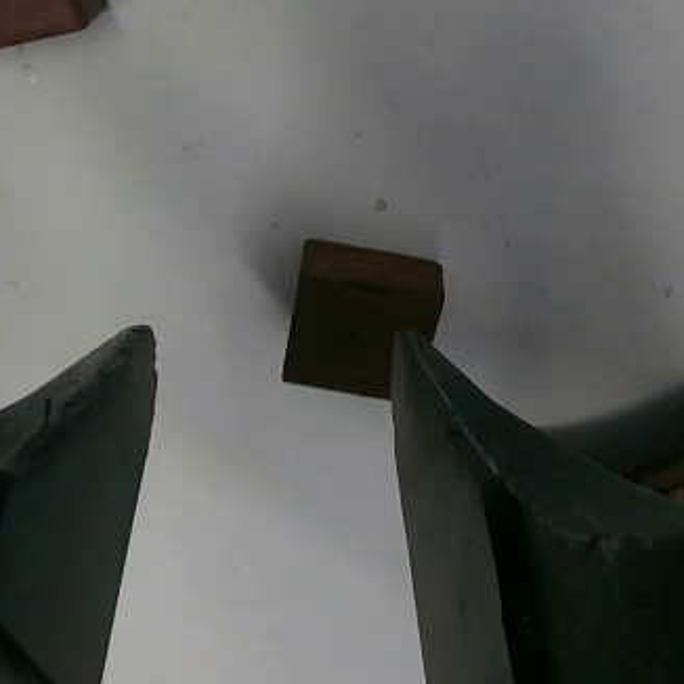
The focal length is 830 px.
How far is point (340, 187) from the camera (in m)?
0.17
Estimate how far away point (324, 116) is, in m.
0.16
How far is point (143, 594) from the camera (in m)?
0.25
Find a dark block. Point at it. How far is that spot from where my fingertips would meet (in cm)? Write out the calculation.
Where the fingertips would meet: at (270, 345), depth ≈ 14.9 cm
Dark block: at (359, 315), depth ≈ 16.9 cm
Forward = object depth - fingertip depth = 16.9 - 14.9 = 2.0 cm
Right of the fingertips ≈ 1.8 cm
Down from the fingertips ≈ -0.4 cm
Straight-line distance = √(forward² + right² + down²) = √(2.0² + 1.8² + (-0.4)²) = 2.7 cm
